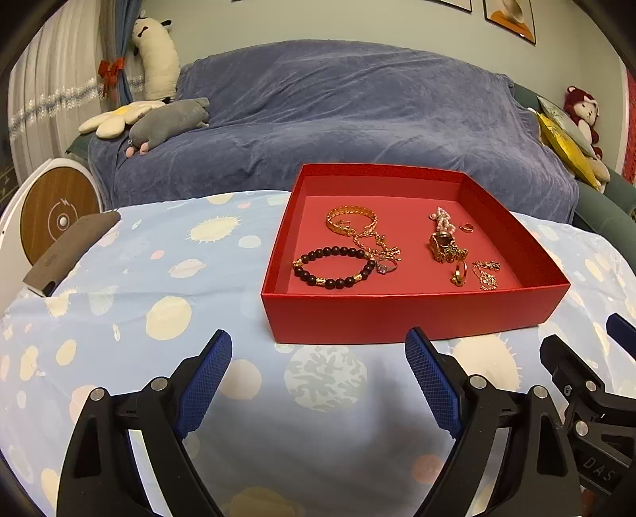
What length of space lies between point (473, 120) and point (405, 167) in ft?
3.32

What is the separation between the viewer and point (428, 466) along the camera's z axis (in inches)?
3.71

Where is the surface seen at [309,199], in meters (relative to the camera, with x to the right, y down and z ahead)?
(-0.013, -0.095, 0.335)

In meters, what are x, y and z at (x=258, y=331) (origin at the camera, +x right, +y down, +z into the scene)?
(-0.044, 0.047, 0.172)

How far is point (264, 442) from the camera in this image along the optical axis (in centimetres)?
11.1

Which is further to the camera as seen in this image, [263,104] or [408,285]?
[263,104]

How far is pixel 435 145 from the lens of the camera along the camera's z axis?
2.244ft

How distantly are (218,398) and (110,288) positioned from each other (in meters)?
0.19

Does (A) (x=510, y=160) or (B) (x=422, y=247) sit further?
(A) (x=510, y=160)

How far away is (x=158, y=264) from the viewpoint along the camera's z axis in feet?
0.76

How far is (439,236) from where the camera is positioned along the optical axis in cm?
23.2

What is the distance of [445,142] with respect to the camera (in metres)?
0.72

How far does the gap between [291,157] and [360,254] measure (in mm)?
594

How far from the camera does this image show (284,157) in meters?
0.71

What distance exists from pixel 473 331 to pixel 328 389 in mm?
113

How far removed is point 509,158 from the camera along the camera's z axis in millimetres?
666

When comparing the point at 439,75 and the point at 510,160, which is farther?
the point at 439,75
